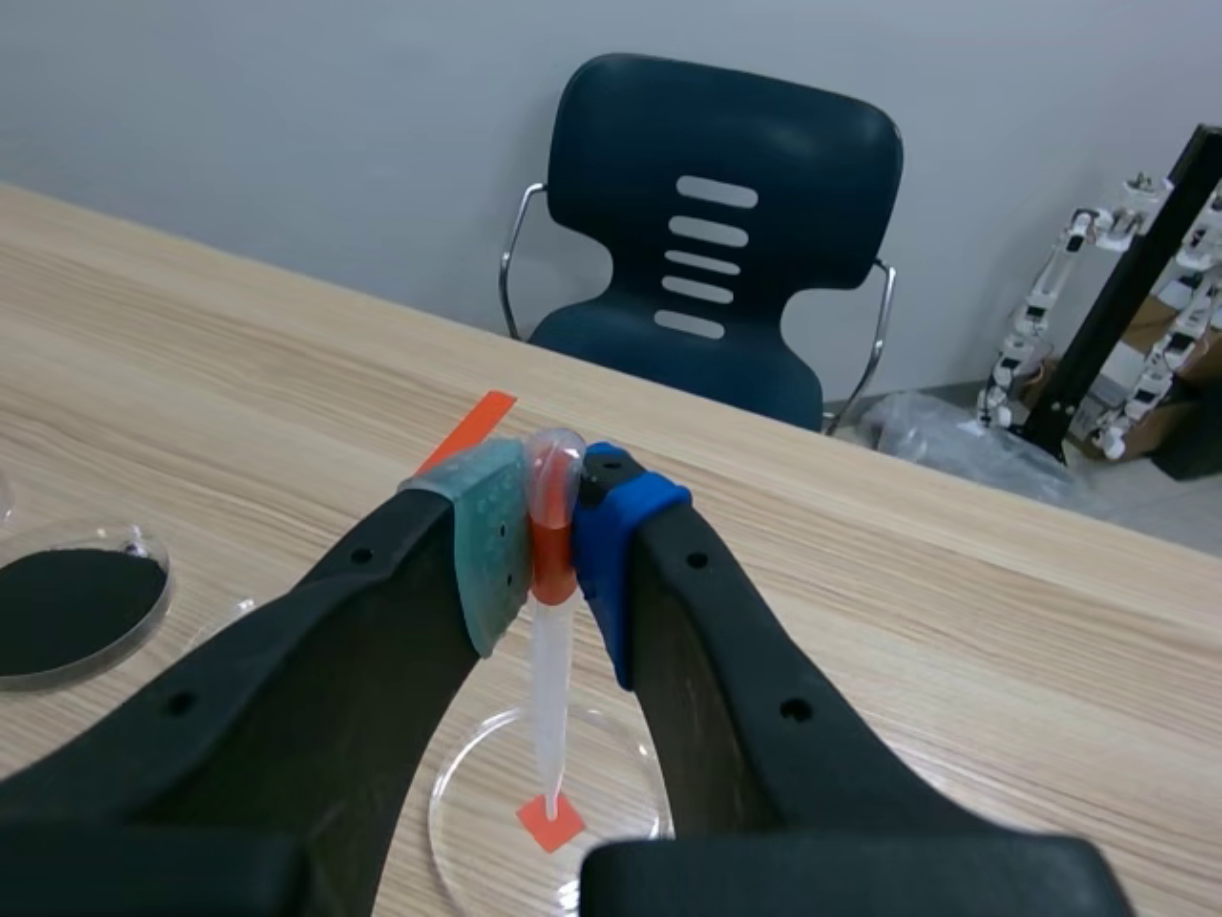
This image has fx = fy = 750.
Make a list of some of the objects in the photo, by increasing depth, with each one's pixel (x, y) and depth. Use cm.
clear petri dish: [487, 864], 27.4 cm
orange paper square: [554, 833], 28.5 cm
clear petri dish: [77, 600], 32.8 cm
orange strip: [491, 407], 47.6 cm
dark blue chair: [716, 197], 98.6 cm
clear plastic bag: [917, 428], 154.8 cm
cardboard box: [1104, 394], 162.6 cm

